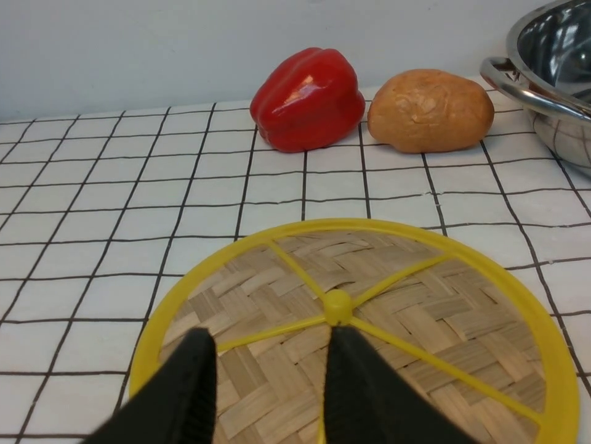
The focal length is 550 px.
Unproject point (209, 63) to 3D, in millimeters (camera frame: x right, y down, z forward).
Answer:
(-85, -155, 544)

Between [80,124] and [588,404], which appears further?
[80,124]

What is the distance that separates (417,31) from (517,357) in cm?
35.9

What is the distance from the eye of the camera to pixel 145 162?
0.479 m

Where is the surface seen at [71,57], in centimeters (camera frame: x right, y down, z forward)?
(-21.8, -16.0, 53.3)

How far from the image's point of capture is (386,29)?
0.534m

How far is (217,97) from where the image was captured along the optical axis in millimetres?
565

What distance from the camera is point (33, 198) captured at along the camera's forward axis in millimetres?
443

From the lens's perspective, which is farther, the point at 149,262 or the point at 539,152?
the point at 539,152

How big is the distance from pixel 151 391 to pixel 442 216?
33.2 cm

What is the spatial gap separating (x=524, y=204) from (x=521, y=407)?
0.182 m

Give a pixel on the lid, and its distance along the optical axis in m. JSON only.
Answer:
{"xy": [404, 320], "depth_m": 0.295}

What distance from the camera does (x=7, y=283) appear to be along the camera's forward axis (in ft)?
1.187

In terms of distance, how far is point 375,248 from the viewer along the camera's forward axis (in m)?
0.345

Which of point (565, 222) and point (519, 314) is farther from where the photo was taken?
point (565, 222)

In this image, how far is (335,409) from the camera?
10.5cm

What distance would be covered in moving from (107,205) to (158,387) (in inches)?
14.40

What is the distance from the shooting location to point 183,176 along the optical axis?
1.497 feet
